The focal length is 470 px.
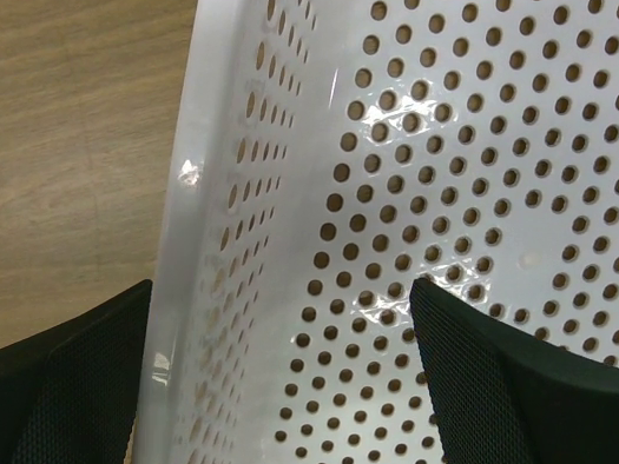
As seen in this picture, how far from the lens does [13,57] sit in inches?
6.91

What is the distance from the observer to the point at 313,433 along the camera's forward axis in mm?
208

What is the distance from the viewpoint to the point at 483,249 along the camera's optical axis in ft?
0.622

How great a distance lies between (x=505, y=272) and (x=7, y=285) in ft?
0.690

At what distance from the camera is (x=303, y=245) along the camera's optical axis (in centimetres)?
18.8

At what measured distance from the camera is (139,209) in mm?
188

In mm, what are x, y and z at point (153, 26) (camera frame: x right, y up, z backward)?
(-59, 77, -173)

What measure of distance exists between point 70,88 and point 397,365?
175 mm

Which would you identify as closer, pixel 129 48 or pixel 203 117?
pixel 203 117

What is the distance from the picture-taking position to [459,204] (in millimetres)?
185

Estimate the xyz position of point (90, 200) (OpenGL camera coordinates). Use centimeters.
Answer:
(-9.0, 1.3, -18.7)

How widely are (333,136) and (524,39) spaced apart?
78 millimetres

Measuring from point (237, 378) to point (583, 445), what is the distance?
138 millimetres

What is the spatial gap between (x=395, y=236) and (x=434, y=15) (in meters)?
0.084

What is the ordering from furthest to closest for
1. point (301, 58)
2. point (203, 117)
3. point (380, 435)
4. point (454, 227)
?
1. point (380, 435)
2. point (454, 227)
3. point (301, 58)
4. point (203, 117)

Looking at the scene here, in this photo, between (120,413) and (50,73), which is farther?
(50,73)

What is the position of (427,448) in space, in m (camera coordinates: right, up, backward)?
(0.053, -0.098, -0.211)

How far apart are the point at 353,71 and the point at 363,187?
0.044 m

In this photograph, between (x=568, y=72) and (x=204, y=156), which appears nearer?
(x=204, y=156)

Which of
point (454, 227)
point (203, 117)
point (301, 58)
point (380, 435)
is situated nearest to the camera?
point (203, 117)

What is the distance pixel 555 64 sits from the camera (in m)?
0.174

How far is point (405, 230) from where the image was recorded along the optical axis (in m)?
0.190

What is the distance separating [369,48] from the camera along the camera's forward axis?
0.571 ft
